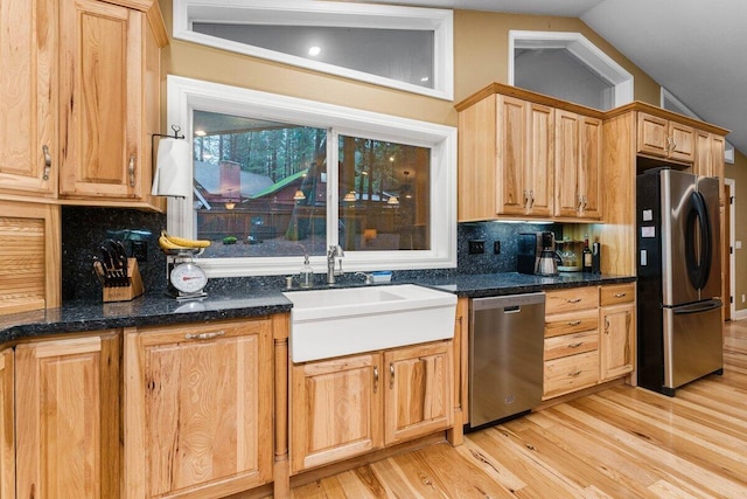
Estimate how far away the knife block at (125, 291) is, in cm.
169.9
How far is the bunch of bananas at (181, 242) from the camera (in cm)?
177.5
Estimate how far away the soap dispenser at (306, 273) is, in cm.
226.3
